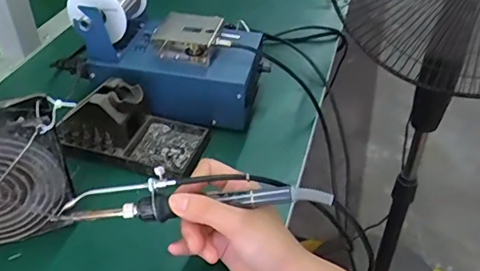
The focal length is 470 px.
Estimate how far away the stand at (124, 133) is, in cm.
49.2
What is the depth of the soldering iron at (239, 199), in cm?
36.4
